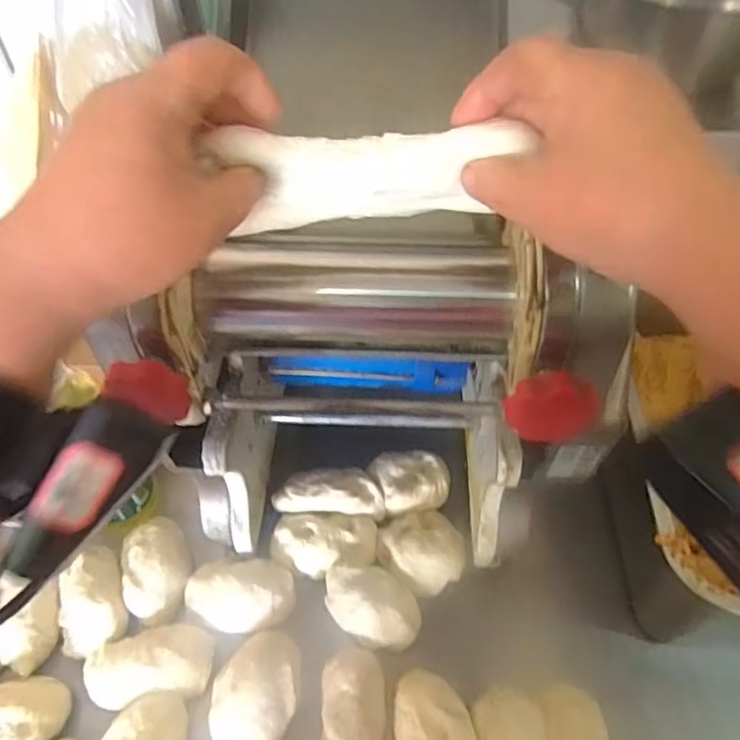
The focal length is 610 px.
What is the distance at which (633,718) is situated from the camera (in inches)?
19.24

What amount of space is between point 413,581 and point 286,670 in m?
0.129

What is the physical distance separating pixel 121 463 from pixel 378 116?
29.1 centimetres

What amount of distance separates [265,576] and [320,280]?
29.1cm

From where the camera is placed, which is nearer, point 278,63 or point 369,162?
point 369,162

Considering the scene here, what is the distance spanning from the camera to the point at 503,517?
528 mm

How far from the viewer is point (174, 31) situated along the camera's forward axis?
461mm

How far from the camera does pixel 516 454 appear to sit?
17.04 inches

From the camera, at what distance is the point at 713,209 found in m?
0.195

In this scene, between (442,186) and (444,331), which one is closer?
(442,186)

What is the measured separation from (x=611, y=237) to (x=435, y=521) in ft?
1.343

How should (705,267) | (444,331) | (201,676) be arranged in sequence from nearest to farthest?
(705,267)
(444,331)
(201,676)

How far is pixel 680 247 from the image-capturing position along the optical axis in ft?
0.658

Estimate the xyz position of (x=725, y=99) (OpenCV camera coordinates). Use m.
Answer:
(0.320, -0.244, 0.552)

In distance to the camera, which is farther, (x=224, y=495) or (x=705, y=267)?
(x=224, y=495)

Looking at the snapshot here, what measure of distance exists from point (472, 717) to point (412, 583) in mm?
116

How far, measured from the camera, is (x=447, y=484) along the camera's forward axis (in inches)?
23.44

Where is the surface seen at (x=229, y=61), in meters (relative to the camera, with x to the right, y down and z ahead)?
(-0.056, -0.122, 0.242)

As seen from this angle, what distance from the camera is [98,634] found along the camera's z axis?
1.685 ft

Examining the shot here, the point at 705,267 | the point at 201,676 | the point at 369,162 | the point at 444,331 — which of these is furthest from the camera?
the point at 201,676

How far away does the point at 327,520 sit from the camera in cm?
57.1

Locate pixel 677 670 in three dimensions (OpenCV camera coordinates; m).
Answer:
(0.253, 0.247, 0.504)

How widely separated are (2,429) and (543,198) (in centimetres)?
20.3
